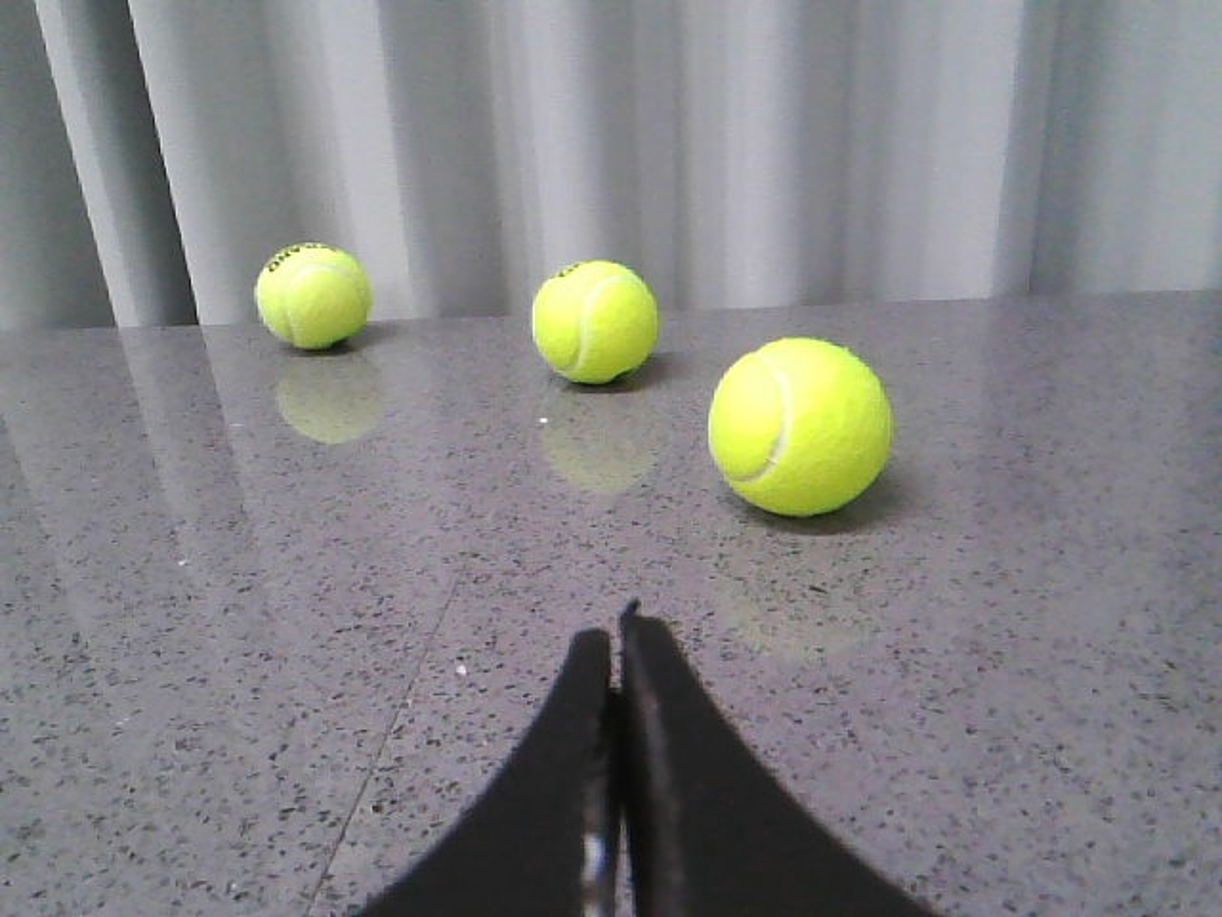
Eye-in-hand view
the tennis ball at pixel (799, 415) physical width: 64 millimetres
